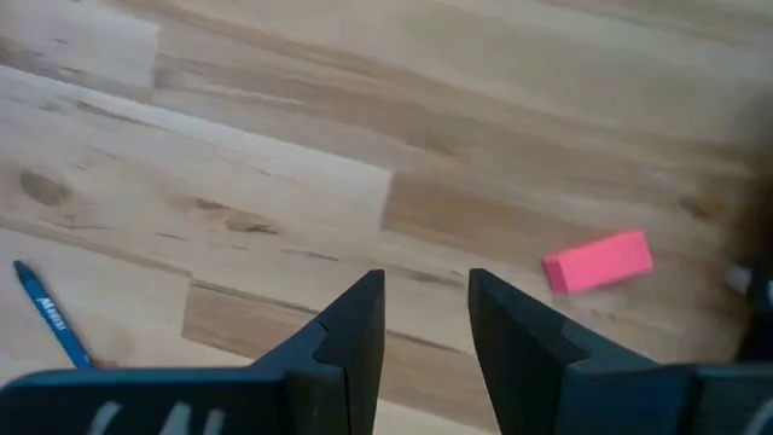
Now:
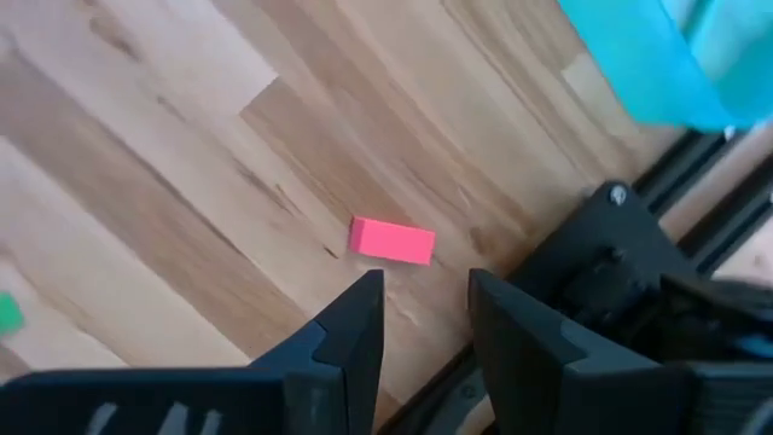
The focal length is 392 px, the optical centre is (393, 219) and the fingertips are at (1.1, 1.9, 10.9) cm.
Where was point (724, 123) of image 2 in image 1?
out of view
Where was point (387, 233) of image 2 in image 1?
[588, 257]
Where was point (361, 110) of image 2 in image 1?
[490, 153]
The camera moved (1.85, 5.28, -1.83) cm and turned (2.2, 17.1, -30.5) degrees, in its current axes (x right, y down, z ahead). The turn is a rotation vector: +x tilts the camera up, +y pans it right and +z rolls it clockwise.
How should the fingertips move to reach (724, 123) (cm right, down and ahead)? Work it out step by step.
In image 1: out of view, so can't triangulate
Depth by eye ≈ 24.2 cm
Right of the camera ≈ 20.7 cm
Down from the camera ≈ -6.0 cm
Offset = (right, down, depth) - fingertips = (20.7, -6.0, 24.2) - (1.1, 1.9, 10.9) = (19.6, -7.9, 13.3) cm
Between the fingers? no
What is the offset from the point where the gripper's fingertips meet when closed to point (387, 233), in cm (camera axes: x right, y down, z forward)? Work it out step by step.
In image 1: (588, 257)
Lens distortion: small
Without the rotation = (588, 257) rotated by (-2.2, -17.1, 30.5) degrees = (418, 326)
Parallax in y = 326 - 233 = 93 px
Pixels from centre = 326 - 219 = 107 px
Depth = (focal length * move down - pixels from centre * move ahead) / parallax = (392 * 5.28 - 107 * (-1.83)) / 93 = (2069.76 - (-195.81)) / 93 = 2265.57 / 93 = 24.4 cm
Right of the camera = (x - centre x) * depth / focal length = (387 - 393) * 24.4 / 392 = -0.4 cm
Down from the camera = (y - centre y) * depth / focal length = (233 - 219) * 24.4 / 392 = 0.9 cm
Offset = (right, down, depth) - fingertips = (-0.4, 0.9, 24.4) - (1.1, 1.9, 10.9) = (-1.5, -1.0, 13.5) cm
Between the fingers? no
